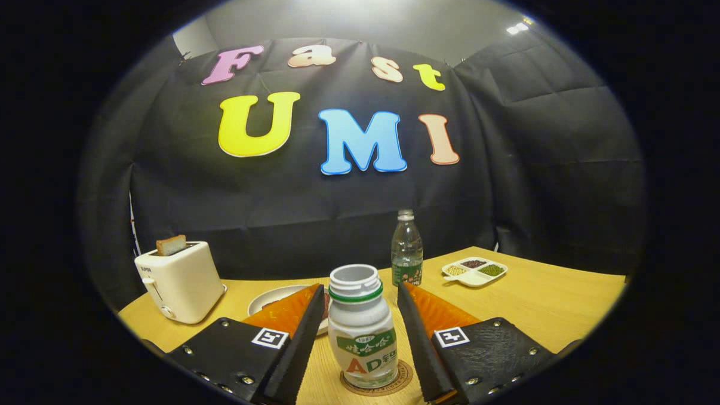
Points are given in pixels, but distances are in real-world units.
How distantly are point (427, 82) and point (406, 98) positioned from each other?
0.251 metres

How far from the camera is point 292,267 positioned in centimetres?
55.6

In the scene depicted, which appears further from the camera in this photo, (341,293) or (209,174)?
(209,174)

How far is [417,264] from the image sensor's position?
281 millimetres

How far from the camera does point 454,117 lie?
2.744ft

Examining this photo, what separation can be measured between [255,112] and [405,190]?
2.199 ft

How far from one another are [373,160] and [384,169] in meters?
0.057

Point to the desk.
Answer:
(544,303)

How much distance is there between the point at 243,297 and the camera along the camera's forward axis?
309mm

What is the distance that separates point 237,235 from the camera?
513 millimetres

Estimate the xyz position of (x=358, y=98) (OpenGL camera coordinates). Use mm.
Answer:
(-9, 493, -706)

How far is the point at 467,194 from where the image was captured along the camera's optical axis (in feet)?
2.679

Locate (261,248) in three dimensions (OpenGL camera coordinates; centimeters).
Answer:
(-30.5, -15.8, -53.3)

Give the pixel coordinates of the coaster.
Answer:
(403, 380)

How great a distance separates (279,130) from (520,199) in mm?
1087

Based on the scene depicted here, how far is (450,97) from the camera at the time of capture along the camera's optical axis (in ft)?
2.780

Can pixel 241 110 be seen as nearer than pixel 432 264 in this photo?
No

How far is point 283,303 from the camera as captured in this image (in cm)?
10.4

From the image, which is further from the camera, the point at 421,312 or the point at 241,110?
the point at 241,110

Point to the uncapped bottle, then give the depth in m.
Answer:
(361, 327), 0.100 m
